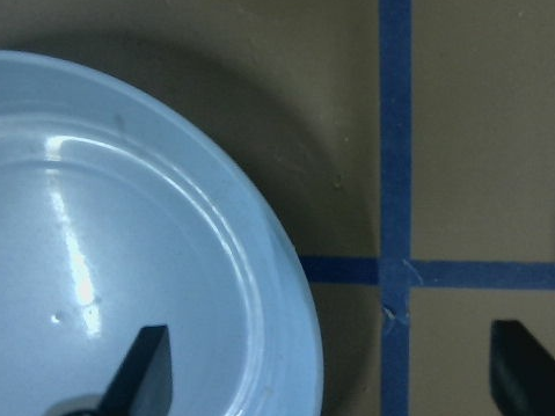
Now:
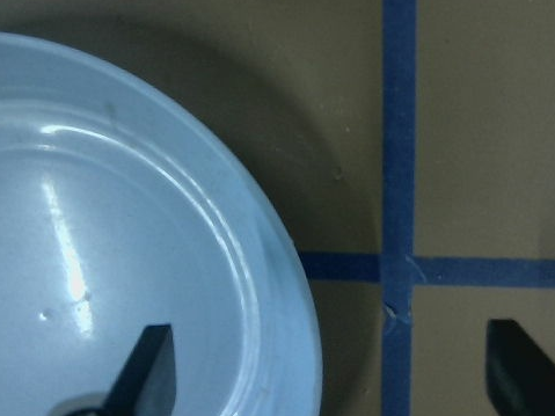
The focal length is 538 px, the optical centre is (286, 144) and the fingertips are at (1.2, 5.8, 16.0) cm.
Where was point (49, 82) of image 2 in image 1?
[60, 98]
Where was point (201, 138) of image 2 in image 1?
[205, 149]
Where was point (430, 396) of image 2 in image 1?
[428, 392]
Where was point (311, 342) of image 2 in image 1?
[313, 343]
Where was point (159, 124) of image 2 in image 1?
[165, 135]
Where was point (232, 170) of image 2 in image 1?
[235, 179]
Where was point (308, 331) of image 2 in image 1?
[310, 332]
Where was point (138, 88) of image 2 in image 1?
[143, 101]
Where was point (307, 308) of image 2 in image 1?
[309, 310]
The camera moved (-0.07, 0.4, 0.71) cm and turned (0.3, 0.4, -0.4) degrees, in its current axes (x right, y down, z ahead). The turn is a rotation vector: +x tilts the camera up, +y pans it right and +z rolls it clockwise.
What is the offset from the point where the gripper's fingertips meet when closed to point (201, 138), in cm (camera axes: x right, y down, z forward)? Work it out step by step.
Match in image 1: (205, 149)
Lens distortion: small
With the camera's turn undone = (205, 149) rotated by (-0.3, -0.4, 0.4) degrees = (201, 151)
Shift in y = 151 − 138 = 13 px
Pixels from centre = 151 − 144 = 7 px
Depth = (focal length × move down − pixels from centre × move ahead) / shift = (538 × 0.4 − 7 × 0.71) / 13 = (215.2 − 4.97) / 13 = 210.23 / 13 = 16.2 cm
Right of the camera = (x − centre x) × depth / focal length = (201 − 286) × 16.2 / 538 = -2.6 cm
Down from the camera = (y − centre y) × depth / focal length = (138 − 144) × 16.2 / 538 = -0.2 cm
Offset = (right, down, depth) − fingertips = (-2.6, -0.2, 16.2) − (1.2, 5.8, 16.0) = (-3.8, -6.0, 0.2) cm
Between the fingers? no
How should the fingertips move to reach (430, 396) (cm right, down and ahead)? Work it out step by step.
Match in image 1: (428, 392)
Lens distortion: small
With the camera's turn undone = (428, 392) rotated by (-0.3, -0.4, 0.4) degrees = (423, 396)
Shift in x = 423 − 430 = -7 px, too small to triangulate
Estimated depth ≈ 18.2 cm
Right of the camera = (x − centre x) × depth / focal length = (430 − 286) × 18.2 / 538 = 4.9 cm
Down from the camera = (y − centre y) × depth / focal length = (396 − 144) × 18.2 / 538 = 8.5 cm
Offset = (right, down, depth) − fingertips = (4.9, 8.5, 18.2) − (1.2, 5.8, 16.0) = (3.7, 2.7, 2.2) cm
Between the fingers? no
